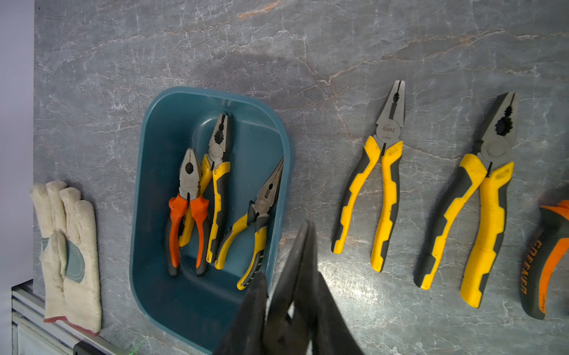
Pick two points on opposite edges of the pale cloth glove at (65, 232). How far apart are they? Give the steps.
Actual size ≈ 24.9 cm
Edges: (59, 181), (76, 327)
Apparent size = sqrt((76 - 59)^2 + (327 - 181)^2) = 147 px
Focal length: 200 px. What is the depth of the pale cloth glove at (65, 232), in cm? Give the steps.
Distance = focal length * actual size / apparent size = 200 * 24.9 / 147 = 33.9 cm
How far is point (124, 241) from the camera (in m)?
0.32
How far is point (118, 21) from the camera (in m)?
0.29
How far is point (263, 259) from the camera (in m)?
0.25
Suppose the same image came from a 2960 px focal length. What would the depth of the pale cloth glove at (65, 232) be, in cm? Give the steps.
Distance = focal length * actual size / apparent size = 2960 * 24.9 / 147 = 501.4 cm
